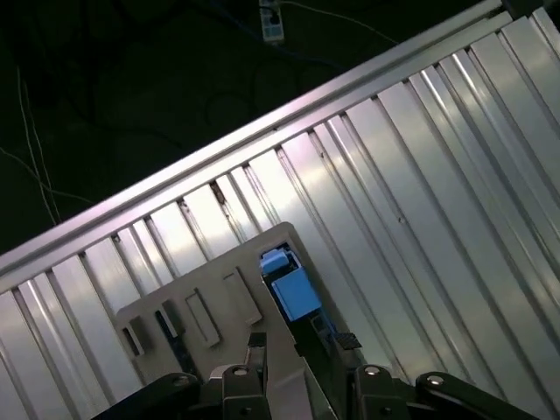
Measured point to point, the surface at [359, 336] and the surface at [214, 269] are 16.4 centimetres apart.
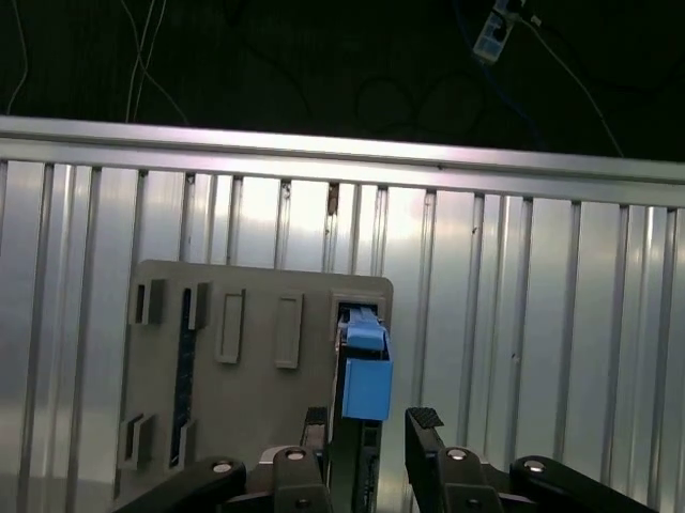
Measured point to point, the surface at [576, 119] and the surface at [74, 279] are 126.8 centimetres apart.
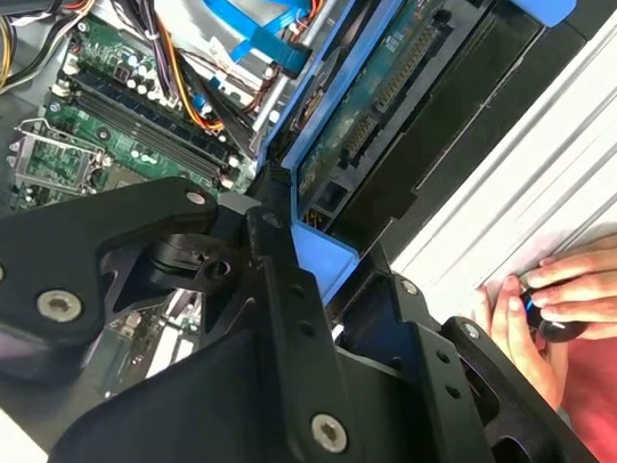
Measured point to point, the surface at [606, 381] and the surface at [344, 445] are 66.4 centimetres apart.
